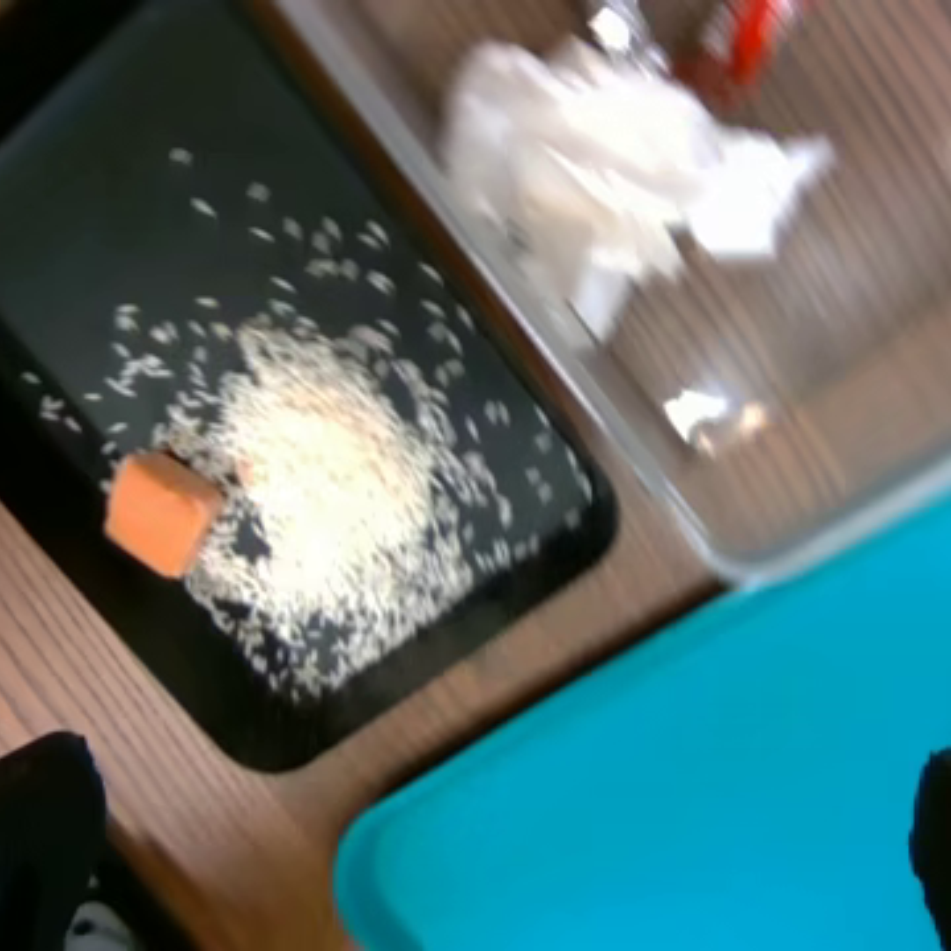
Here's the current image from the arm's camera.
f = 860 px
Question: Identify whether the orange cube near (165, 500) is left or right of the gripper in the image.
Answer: With the gripper as reference, the orange cube near (165, 500) sits to the left.

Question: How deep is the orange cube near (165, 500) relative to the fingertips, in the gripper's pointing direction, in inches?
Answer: Projected onto the approach axis, the distance from the fingertips to the orange cube near (165, 500) comes to 9 in.

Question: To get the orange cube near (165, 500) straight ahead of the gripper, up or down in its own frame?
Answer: For pointing at the orange cube near (165, 500), the required vertical shift in the gripper frame is down.

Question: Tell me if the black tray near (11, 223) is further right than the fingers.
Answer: no

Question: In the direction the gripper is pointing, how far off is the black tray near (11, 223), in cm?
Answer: Counting only the direction the gripper points, the black tray near (11, 223) is ahead of the jaw tips by 27 cm.

